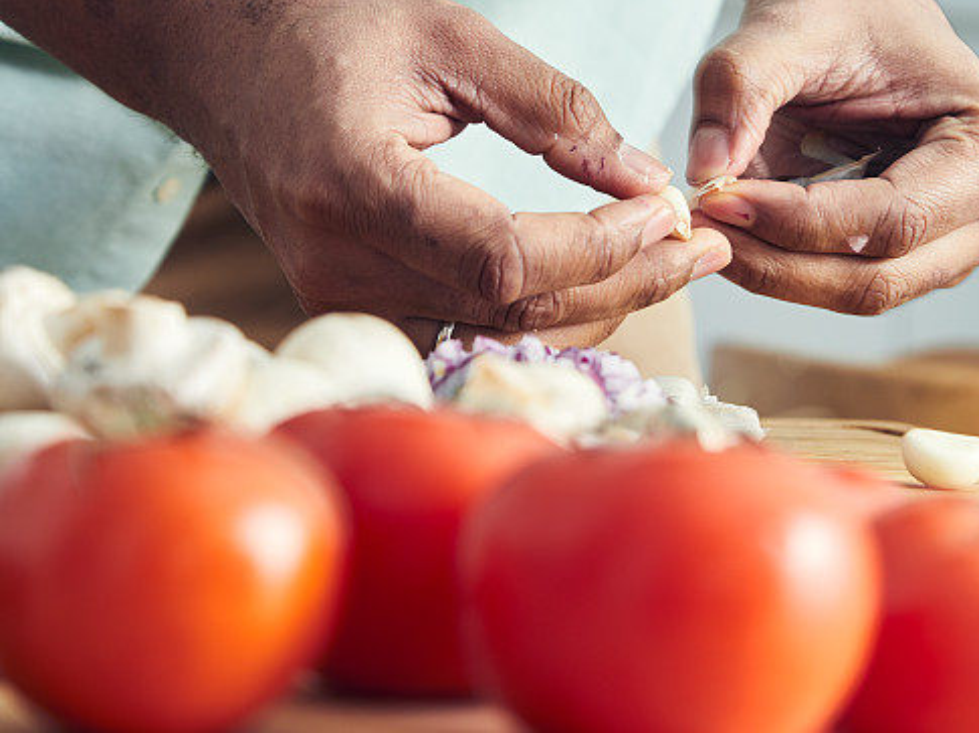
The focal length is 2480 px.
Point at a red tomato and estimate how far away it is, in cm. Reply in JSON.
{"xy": [406, 534], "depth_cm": 55.0}
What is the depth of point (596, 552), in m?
0.512
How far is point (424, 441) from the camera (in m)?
0.561
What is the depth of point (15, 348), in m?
0.659
